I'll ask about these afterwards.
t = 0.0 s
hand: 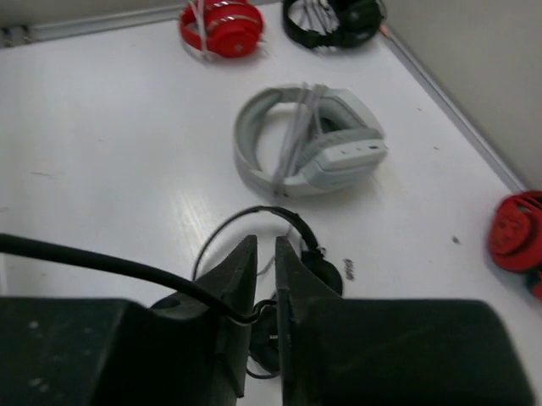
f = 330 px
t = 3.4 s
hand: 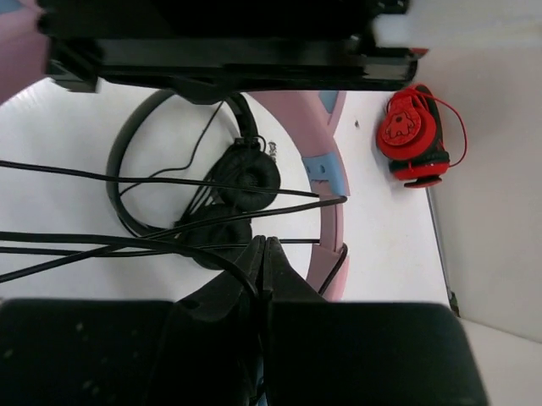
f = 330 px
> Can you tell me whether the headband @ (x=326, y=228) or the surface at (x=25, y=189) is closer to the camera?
The headband @ (x=326, y=228).
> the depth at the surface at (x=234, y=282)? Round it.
Approximately 0.09 m.
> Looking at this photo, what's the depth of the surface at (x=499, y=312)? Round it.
Approximately 0.71 m.
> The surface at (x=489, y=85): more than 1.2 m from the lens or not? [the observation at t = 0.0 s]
No.
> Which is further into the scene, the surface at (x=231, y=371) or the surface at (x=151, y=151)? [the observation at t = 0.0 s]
The surface at (x=151, y=151).
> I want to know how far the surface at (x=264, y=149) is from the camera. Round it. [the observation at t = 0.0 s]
Approximately 0.50 m.
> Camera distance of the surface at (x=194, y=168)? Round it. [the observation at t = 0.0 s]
Approximately 0.47 m.
